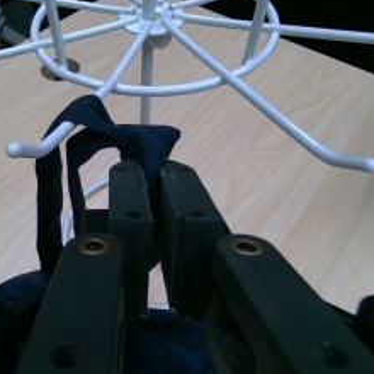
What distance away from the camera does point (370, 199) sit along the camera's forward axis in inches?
15.18

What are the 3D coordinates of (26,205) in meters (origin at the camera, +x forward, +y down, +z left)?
(0.324, 0.017, 0.149)

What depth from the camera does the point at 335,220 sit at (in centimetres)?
36.4

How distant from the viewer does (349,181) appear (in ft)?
1.30

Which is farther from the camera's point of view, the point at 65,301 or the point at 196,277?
the point at 196,277

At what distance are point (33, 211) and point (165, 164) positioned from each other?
0.25m

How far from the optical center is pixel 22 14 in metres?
1.57

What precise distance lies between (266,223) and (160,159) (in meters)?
0.25

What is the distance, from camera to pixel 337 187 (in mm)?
389

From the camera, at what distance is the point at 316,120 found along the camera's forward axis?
449 mm

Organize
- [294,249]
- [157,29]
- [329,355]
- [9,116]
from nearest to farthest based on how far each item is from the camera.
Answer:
[329,355] → [157,29] → [294,249] → [9,116]

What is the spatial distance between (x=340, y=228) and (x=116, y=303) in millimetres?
334

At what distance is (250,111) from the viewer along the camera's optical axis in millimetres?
443

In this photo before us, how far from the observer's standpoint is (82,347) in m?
0.05

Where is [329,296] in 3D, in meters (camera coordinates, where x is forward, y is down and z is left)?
(0.315, 0.088, -0.111)

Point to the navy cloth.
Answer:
(143, 142)

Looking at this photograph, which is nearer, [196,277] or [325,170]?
[196,277]

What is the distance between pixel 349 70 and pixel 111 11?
17.41 inches
